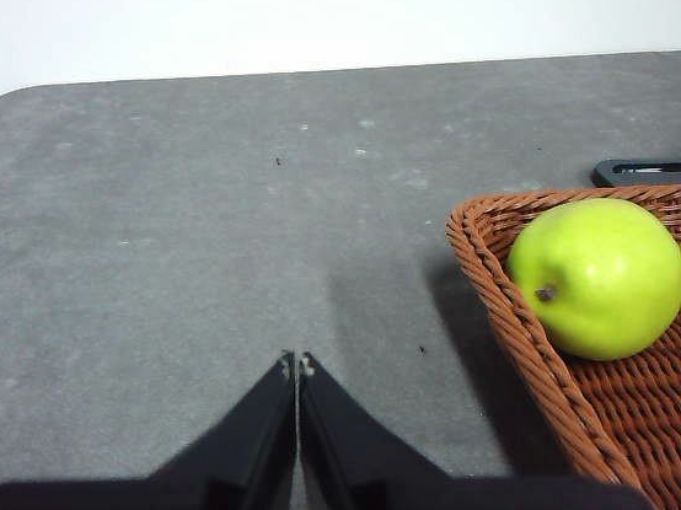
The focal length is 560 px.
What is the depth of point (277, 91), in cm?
66.6
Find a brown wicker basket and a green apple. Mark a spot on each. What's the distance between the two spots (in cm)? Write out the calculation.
Brown wicker basket: at (611, 412), depth ≈ 24.1 cm
Green apple: at (595, 264), depth ≈ 22.9 cm
Difference in the image plane ≈ 6.5 cm
Depth difference = 24.1 - 22.9 = 1.2 cm
Total distance = sqrt(difference in the image plane^2 + depth difference^2) = sqrt(6.5^2 + 1.2^2) = 6.6 cm
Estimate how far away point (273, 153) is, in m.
0.519
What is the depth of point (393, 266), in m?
0.361
